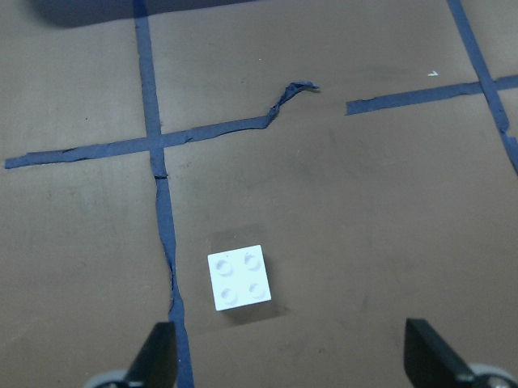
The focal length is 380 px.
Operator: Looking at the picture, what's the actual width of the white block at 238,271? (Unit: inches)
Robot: 1.2 in
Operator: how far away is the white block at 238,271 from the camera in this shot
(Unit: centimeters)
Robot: 21.5 cm
